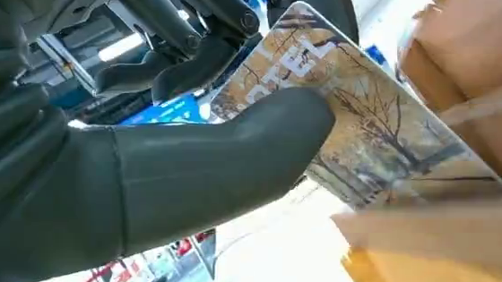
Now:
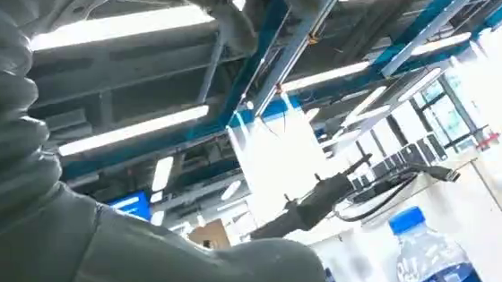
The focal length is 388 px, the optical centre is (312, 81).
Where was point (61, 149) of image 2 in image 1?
[100, 56]
